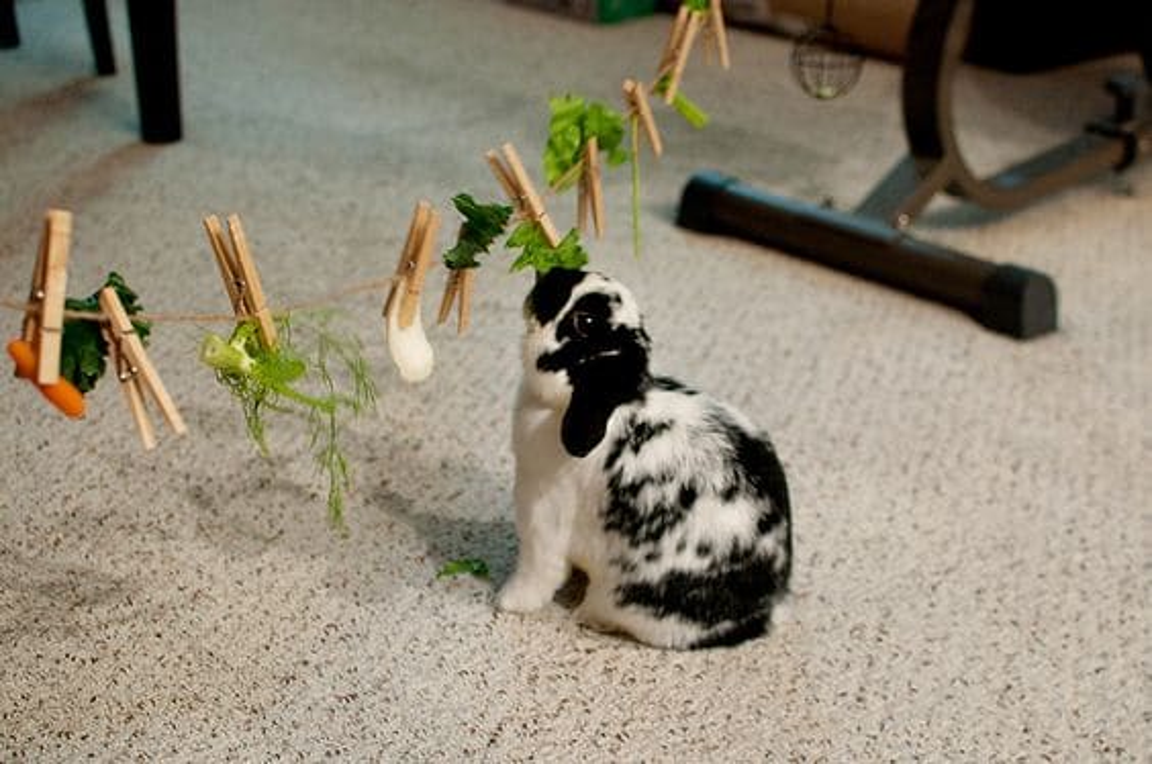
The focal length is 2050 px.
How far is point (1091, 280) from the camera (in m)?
1.850
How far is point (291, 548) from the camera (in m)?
1.325
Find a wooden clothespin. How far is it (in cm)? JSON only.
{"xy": [50, 297], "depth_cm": 96.5}
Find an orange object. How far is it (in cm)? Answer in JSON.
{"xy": [48, 391], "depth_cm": 99.9}
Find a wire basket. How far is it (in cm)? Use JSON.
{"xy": [826, 64], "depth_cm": 195.1}
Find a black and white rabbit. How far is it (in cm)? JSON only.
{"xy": [640, 483], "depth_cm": 119.1}
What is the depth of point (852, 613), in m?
1.309
